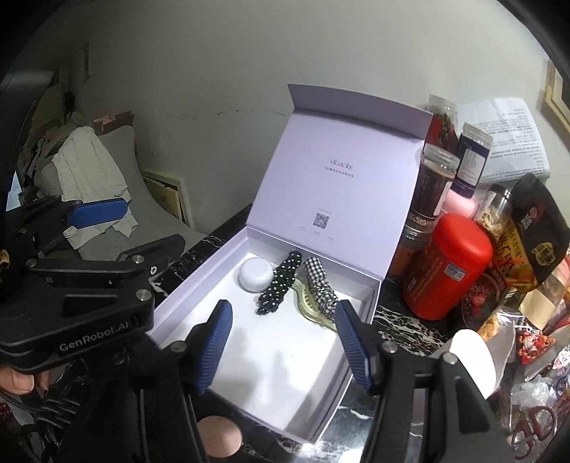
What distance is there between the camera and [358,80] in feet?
1.072

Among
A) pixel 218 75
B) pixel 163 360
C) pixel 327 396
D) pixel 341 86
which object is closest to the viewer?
pixel 163 360

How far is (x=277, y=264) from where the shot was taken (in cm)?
35.6

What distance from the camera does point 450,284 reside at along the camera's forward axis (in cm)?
22.7

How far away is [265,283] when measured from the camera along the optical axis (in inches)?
11.76

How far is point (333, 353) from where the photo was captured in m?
0.249

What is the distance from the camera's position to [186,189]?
81.6cm

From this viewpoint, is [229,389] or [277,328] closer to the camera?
[229,389]

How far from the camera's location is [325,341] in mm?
263

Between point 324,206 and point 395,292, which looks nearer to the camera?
point 324,206

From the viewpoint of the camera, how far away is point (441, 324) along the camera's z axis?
0.277 m

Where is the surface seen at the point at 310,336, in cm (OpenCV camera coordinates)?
(3.6, 11.7, 26.8)

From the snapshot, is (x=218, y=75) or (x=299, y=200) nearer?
(x=299, y=200)

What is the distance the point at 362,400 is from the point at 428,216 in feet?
0.890

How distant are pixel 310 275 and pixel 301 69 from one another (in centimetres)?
43.6

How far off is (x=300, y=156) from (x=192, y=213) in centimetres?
71.6

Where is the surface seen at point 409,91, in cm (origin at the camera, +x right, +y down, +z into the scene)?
(24.2, -29.5, 28.7)

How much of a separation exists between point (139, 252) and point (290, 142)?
29.5 cm

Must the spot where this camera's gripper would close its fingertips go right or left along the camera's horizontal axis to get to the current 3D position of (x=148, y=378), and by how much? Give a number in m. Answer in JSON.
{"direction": "left", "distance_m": 0.051}

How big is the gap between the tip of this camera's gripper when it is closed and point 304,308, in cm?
15.9

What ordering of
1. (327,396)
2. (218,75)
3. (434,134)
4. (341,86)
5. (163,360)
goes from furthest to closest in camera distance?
(218,75) → (341,86) → (434,134) → (327,396) → (163,360)

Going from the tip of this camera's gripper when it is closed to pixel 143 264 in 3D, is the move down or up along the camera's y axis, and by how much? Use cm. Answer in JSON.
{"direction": "up", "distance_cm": 2.7}

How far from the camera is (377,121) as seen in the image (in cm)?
27.3

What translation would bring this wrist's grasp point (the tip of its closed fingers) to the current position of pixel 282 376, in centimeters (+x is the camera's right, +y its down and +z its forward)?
(-0.2, 11.8, 9.7)

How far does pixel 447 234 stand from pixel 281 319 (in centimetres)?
24.8

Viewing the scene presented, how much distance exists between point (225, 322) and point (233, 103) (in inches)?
23.32

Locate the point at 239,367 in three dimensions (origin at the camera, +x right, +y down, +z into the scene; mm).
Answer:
(-52, 145, 231)
